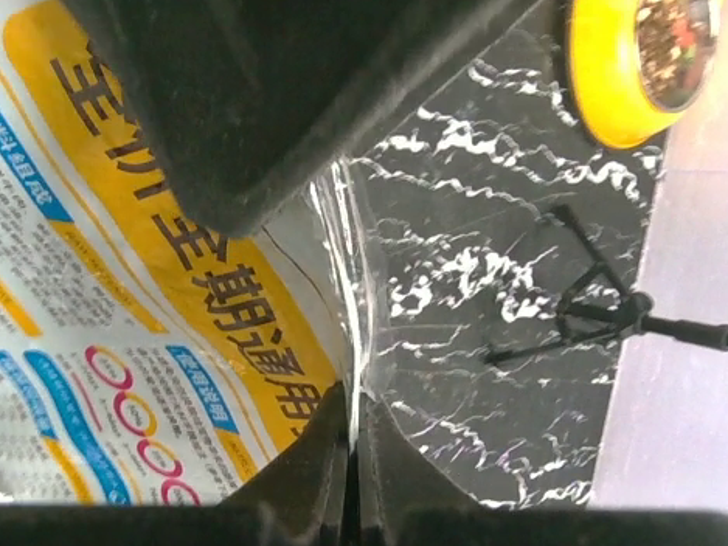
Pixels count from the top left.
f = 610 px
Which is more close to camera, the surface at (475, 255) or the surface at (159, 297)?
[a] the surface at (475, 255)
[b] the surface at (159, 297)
[b]
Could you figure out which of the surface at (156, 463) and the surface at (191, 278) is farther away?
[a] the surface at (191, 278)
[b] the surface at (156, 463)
[b]
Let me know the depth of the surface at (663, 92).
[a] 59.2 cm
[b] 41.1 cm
[a]
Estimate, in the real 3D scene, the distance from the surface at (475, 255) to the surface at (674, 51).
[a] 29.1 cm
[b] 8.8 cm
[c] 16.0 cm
[a]
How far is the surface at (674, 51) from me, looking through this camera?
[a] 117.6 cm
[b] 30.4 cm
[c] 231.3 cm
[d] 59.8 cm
[d]
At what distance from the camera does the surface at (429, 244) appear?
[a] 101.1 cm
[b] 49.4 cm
[b]
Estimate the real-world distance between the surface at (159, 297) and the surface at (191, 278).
1.5 cm
